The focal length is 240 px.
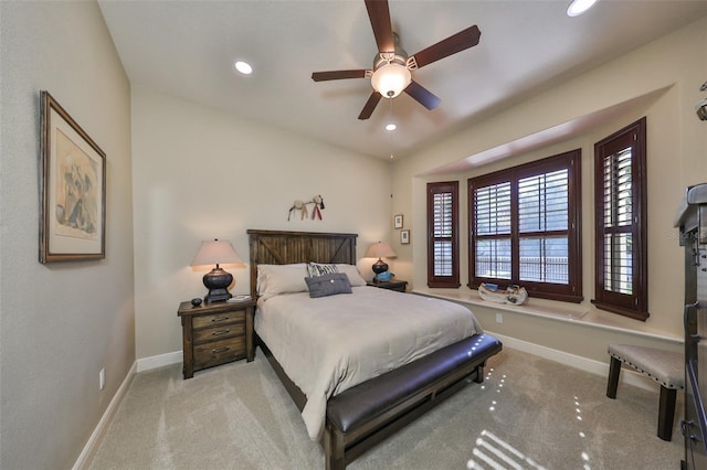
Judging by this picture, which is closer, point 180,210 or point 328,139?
point 180,210

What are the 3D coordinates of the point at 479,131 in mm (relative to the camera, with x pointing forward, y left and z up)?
(3234, -1717, 1402)

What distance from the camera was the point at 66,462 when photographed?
4.07 ft

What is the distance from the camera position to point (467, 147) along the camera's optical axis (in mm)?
3389

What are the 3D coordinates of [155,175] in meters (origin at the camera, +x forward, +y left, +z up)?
(2.62, 2.18, 0.65)

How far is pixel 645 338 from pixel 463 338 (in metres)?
1.58

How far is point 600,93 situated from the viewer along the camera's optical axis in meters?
2.24

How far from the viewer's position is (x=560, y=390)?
2.12 m

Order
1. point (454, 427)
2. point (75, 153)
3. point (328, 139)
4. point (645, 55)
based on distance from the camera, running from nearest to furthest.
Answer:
point (75, 153) < point (454, 427) < point (645, 55) < point (328, 139)

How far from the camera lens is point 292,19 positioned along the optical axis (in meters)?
1.78

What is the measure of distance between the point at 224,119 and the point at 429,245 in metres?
3.65

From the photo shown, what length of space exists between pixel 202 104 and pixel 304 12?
6.15 feet

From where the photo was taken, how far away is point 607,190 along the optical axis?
262cm

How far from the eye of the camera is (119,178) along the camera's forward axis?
219 centimetres

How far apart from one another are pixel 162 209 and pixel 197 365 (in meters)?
1.71

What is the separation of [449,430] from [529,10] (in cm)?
305

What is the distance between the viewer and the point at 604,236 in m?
2.62

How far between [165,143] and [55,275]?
2.02 metres

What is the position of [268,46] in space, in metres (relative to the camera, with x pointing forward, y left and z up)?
(2.02, 0.72, 1.60)

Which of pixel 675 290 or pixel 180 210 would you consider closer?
pixel 675 290

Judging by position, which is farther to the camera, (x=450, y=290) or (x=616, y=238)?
(x=450, y=290)

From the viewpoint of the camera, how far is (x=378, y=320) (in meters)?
1.83

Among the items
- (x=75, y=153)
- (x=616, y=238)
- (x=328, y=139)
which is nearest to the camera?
(x=75, y=153)
